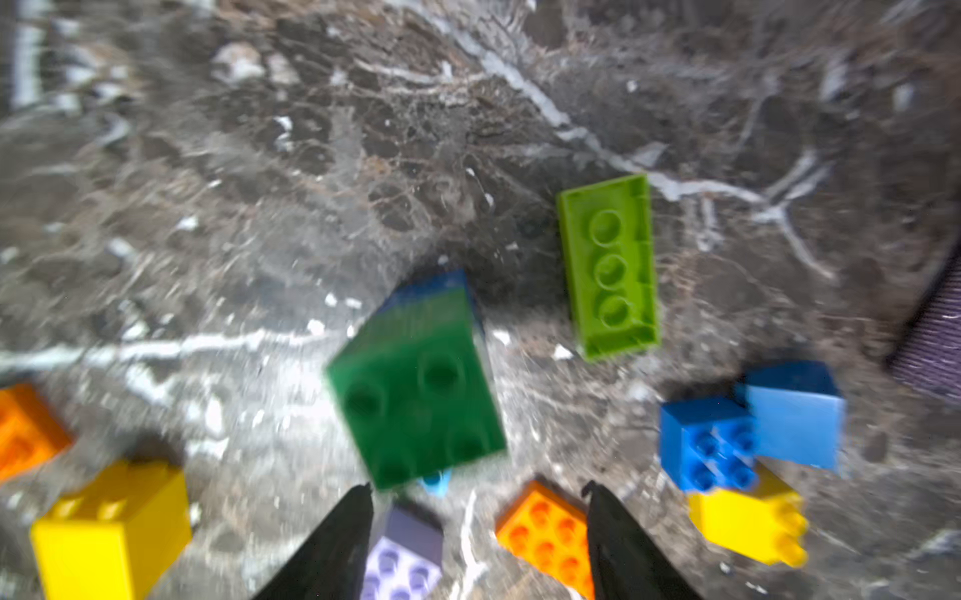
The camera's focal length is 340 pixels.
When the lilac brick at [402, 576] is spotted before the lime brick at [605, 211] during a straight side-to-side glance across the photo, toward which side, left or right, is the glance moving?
right
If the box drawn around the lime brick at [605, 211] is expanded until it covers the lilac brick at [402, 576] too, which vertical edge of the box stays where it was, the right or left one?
right
